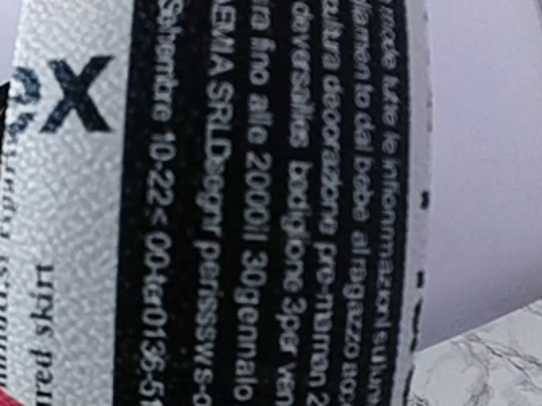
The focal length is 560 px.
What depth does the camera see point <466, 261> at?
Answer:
0.758 m or so.
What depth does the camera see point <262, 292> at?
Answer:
0.066 m or so.
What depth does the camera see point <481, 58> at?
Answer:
0.693 m or so.
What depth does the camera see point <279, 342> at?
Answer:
0.066 m or so.
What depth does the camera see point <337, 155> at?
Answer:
0.070 m or so.
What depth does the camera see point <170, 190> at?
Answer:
0.064 m or so.
